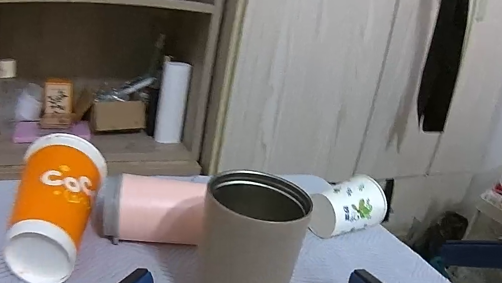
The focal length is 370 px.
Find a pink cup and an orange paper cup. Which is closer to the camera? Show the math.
Pink cup: at (156, 206), depth ≈ 33.9 cm
Orange paper cup: at (54, 214), depth ≈ 27.0 cm
Compare the depths: 27.0 < 33.9
Answer: orange paper cup
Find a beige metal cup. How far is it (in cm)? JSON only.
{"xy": [251, 249], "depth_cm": 24.4}
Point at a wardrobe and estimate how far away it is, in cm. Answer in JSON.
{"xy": [343, 53], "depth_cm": 78.2}
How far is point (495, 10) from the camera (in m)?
0.981
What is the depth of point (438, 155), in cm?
116.0
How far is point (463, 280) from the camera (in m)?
1.043
